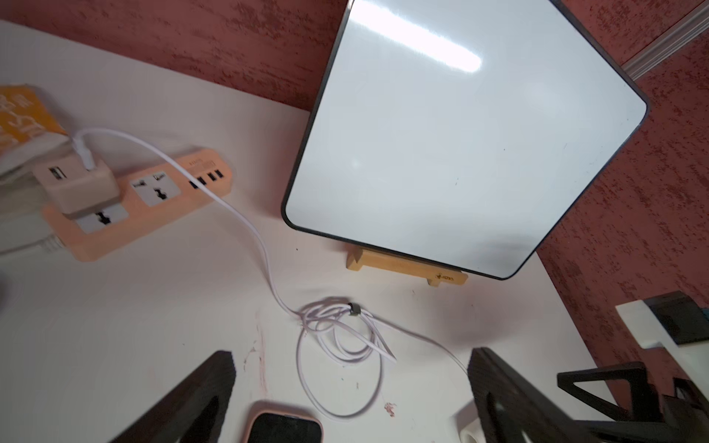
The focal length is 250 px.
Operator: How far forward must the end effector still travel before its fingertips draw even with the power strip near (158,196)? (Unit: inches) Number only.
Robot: 7.1
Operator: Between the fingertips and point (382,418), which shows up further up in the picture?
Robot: The fingertips
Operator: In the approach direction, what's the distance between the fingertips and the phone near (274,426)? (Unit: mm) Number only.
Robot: 64
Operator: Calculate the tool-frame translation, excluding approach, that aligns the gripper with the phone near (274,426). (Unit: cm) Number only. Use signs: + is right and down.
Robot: -7.3, 18.1
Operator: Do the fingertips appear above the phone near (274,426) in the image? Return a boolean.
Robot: True
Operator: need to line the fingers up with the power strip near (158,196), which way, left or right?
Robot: left
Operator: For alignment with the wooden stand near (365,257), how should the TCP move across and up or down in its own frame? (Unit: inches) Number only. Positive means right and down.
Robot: 0.7, 3.9
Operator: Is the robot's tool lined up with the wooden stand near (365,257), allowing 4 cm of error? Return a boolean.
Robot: False
